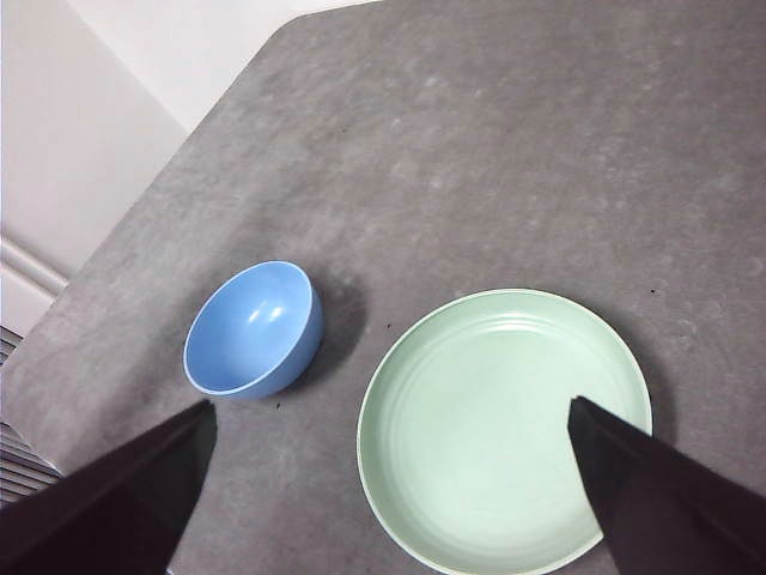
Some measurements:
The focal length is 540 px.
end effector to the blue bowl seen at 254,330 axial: 379 mm
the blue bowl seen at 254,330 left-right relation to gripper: left
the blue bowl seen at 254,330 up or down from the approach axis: down
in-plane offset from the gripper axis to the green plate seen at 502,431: 75 mm to the right, then 156 mm down
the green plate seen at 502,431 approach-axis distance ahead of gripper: 205 mm
